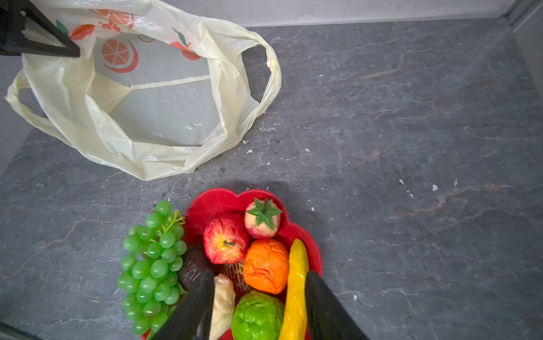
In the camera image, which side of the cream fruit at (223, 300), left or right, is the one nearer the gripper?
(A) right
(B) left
A
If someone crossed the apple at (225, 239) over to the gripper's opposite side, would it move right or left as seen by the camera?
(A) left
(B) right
B
